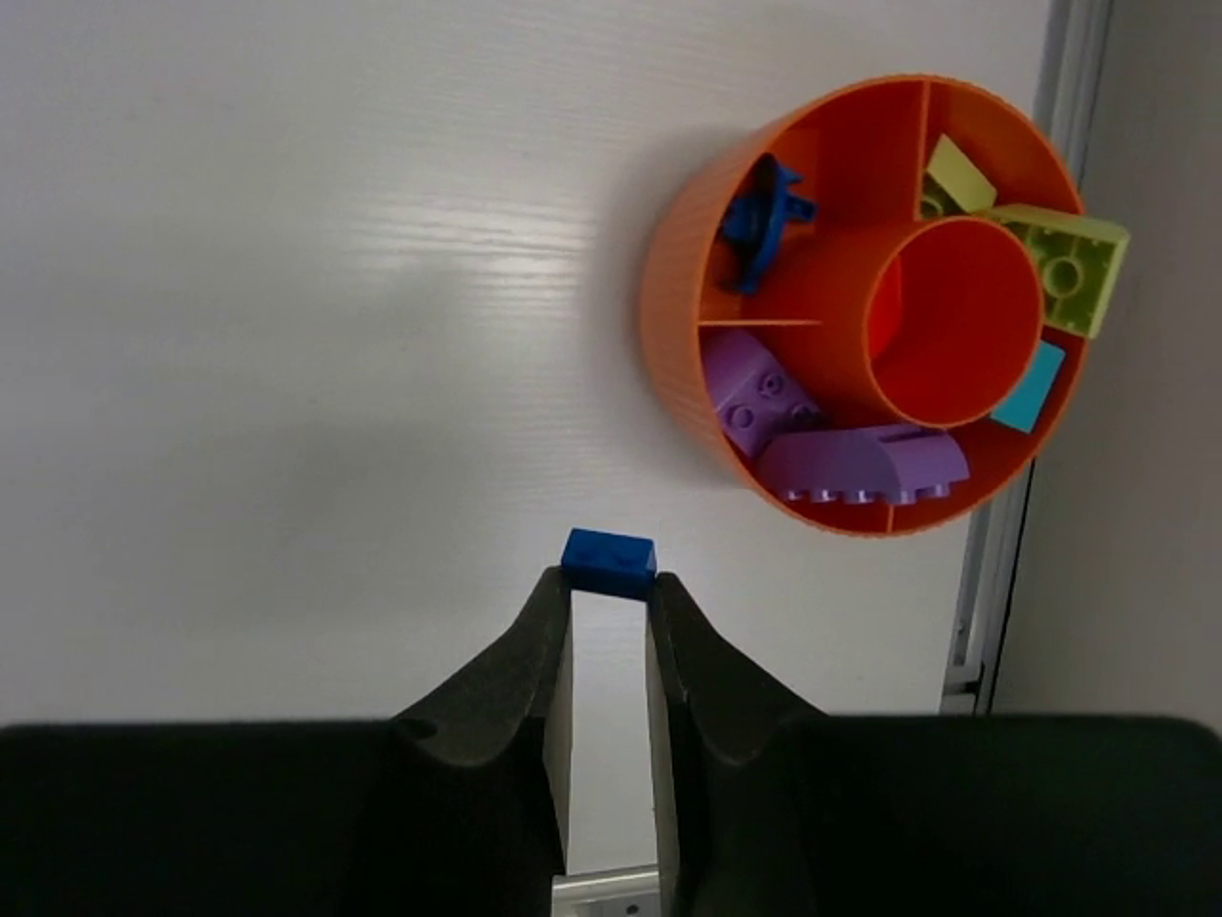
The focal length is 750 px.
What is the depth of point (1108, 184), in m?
0.376
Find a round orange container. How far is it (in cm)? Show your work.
Pixel: (905, 319)
Edges: (762, 130), (999, 487)
Size in pixels = sqrt((999 - 762)**2 + (487 - 130)**2) = 429 px
True size ~ 14.7 cm
Distance from the camera = focal length * true size / size in pixels = 750 * 14.7 / 429 = 25.7 cm
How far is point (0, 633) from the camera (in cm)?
28.7
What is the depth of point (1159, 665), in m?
0.365
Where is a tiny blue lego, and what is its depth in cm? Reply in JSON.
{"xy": [753, 224], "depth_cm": 27.0}
